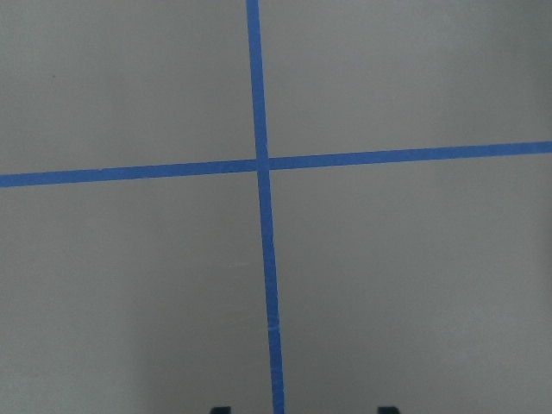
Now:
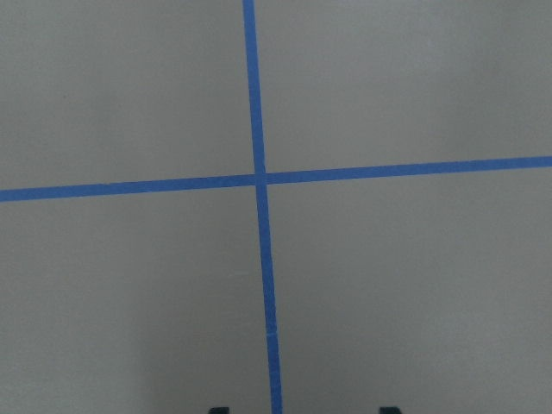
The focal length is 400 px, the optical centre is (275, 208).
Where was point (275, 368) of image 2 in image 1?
[277, 364]
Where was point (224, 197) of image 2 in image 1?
[224, 183]
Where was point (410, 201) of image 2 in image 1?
[421, 188]
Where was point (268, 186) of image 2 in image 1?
[271, 172]
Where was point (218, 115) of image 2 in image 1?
[218, 95]
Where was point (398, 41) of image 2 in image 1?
[410, 17]
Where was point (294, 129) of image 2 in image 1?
[299, 111]
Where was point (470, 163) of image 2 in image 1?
[486, 148]
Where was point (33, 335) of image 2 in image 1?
[22, 328]
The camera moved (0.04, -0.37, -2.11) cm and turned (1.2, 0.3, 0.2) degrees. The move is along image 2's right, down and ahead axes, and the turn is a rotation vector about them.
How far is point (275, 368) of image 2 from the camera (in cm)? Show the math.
Same point in image 1: (277, 364)
Lens distortion: small
Corrected for the turn = (277, 364) rotated by (-1.2, -0.3, -0.2) degrees = (275, 374)
Shift in y = 374 − 368 = 6 px, too small to triangulate
Depth by eye ≈ 35.9 cm
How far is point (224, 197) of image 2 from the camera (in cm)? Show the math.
Same point in image 1: (224, 183)
Lens distortion: small
Corrected for the turn = (224, 183) rotated by (-1.2, -0.3, -0.2) degrees = (222, 192)
Shift in y = 192 − 197 = -5 px, too small to triangulate
Depth by eye ≈ 35.6 cm
